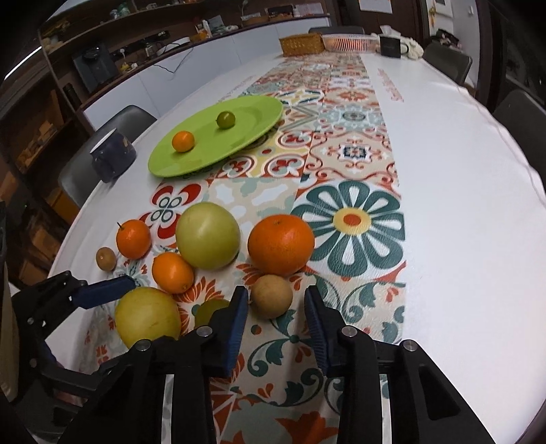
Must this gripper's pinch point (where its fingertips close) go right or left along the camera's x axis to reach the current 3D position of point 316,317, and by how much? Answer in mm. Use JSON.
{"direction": "right", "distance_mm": 18}

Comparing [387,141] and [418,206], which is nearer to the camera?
[418,206]

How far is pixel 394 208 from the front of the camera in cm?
15.0

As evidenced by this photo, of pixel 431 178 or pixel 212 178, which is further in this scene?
pixel 212 178

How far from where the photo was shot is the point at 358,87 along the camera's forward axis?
305mm

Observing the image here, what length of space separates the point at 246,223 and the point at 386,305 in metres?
0.124

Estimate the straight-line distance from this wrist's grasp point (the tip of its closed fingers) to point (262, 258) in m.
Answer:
0.025

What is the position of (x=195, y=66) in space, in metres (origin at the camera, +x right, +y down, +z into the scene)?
(-0.565, -1.180, 1.039)

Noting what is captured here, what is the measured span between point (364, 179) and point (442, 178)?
0.286ft

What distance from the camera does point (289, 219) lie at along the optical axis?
12.7cm

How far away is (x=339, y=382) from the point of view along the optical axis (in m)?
0.095

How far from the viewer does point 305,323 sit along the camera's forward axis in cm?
12.1

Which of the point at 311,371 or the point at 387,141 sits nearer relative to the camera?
the point at 311,371

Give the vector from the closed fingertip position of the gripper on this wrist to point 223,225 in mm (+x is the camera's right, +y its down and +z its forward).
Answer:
(-36, -42, 6)

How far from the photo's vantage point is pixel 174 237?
18.9 cm

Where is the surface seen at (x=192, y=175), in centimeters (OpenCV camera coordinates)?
(-10.4, -7.4, 24.1)

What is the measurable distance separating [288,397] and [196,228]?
12.1 centimetres

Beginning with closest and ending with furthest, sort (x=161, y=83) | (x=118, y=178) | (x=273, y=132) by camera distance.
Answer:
(x=273, y=132) → (x=118, y=178) → (x=161, y=83)

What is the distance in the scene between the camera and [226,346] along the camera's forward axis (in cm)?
7.1

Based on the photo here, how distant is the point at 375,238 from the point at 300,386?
0.111m

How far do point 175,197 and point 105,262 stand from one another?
0.114 m

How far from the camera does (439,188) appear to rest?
0.490 feet

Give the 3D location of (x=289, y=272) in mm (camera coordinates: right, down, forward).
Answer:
(8, 22, 125)

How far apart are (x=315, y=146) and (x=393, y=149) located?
0.088 meters

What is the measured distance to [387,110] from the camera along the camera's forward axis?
0.241 meters

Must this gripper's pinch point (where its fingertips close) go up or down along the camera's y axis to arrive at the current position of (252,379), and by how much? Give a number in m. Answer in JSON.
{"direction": "down", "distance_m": 0.053}

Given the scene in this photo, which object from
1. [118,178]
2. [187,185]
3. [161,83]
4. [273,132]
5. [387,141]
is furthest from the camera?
[161,83]
